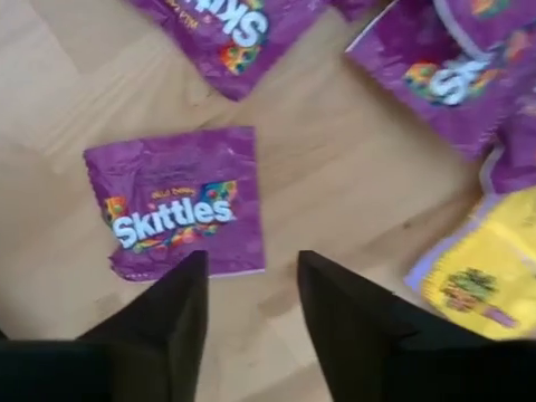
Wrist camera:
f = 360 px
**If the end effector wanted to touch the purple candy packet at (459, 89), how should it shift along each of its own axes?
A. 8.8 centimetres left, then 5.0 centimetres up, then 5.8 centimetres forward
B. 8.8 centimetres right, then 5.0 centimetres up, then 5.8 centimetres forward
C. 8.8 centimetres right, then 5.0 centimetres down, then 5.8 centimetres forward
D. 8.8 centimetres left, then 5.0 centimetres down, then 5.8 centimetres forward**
B.

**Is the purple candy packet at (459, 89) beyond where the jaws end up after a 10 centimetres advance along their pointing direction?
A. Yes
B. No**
B.

